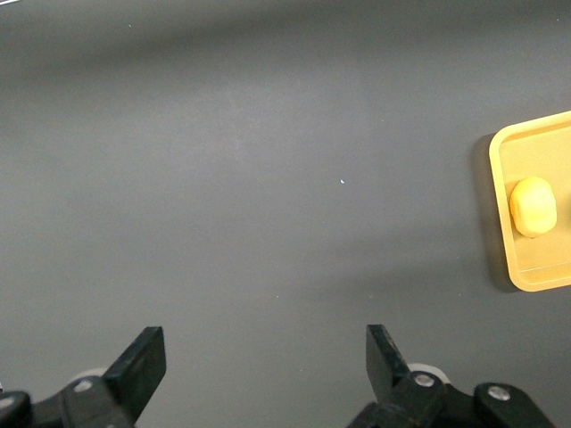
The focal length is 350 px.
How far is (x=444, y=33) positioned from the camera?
1.719 ft

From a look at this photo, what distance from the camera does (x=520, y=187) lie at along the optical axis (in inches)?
20.27

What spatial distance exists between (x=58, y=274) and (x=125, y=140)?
0.910 feet

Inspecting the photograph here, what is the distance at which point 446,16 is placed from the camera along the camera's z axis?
521 millimetres

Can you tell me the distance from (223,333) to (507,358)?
49.2cm

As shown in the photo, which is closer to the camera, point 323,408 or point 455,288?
point 455,288

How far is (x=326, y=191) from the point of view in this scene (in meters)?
0.569

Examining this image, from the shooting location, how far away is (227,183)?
0.579 m

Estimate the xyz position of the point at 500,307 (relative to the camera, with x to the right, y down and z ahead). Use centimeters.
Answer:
(35.6, 15.0, 57.5)

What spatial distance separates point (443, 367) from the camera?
1.956 feet

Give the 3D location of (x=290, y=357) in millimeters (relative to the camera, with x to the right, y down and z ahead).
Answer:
(4, 248, 614)

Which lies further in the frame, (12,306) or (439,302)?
(12,306)

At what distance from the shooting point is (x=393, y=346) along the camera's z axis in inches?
5.17

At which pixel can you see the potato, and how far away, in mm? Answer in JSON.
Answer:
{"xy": [533, 205], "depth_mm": 501}

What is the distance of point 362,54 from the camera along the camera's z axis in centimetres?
53.6

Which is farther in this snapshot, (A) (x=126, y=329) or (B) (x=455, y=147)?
(A) (x=126, y=329)

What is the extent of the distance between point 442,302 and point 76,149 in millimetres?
677

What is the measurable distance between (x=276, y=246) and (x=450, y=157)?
316mm
